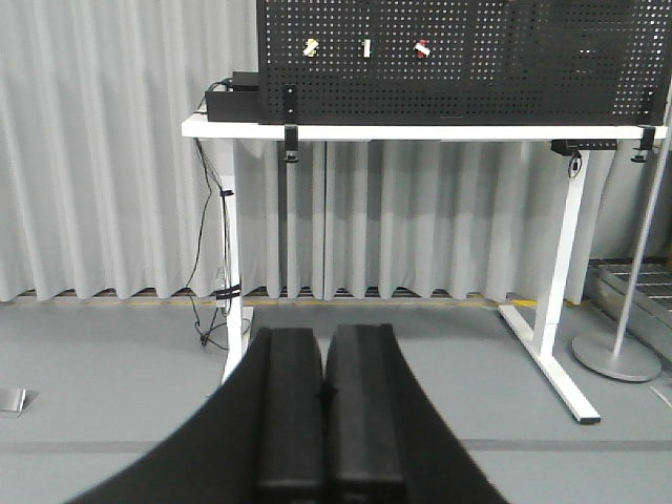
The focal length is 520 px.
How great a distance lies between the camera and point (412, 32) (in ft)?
3.882

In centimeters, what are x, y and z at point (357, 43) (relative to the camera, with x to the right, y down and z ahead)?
(7.6, -42.2, 118.2)

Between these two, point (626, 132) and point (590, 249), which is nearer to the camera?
point (626, 132)

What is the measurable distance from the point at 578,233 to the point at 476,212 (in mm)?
415

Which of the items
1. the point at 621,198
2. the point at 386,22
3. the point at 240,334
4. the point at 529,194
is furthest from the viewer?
the point at 621,198

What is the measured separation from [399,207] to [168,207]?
904 millimetres

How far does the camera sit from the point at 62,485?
1246mm

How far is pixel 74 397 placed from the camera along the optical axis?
154.9 cm

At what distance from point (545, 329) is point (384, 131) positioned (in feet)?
3.144

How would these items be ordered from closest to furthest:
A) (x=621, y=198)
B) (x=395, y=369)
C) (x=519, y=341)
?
(x=395, y=369), (x=519, y=341), (x=621, y=198)

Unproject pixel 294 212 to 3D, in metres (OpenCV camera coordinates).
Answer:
(-0.114, -0.064, 1.997)

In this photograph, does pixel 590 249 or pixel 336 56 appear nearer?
pixel 336 56

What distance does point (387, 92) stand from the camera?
1.221m

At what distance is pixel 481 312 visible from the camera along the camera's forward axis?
209.9cm

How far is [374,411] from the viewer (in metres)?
0.086

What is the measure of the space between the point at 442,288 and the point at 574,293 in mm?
532

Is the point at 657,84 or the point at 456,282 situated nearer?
the point at 657,84

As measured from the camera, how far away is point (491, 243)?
6.858 ft

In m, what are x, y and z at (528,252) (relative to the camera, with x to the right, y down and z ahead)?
(0.837, 0.095, 2.131)

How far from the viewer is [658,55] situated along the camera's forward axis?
122.9 cm

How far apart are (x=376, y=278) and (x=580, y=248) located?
2.679ft

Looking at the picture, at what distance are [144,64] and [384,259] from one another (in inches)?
44.91

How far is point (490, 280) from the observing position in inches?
84.04
